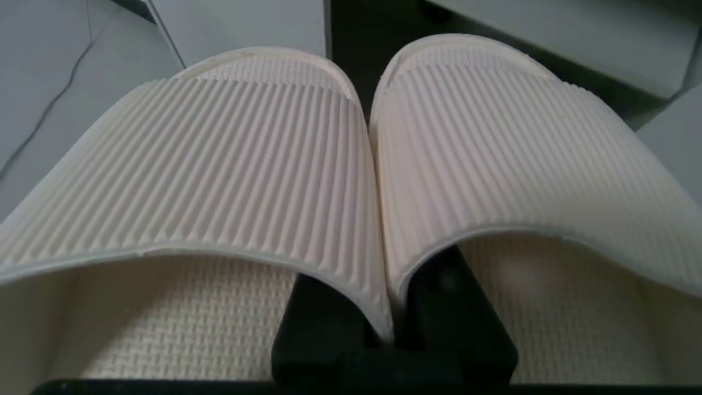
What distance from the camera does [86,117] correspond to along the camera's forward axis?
1120 millimetres

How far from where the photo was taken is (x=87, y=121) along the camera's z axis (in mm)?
1113
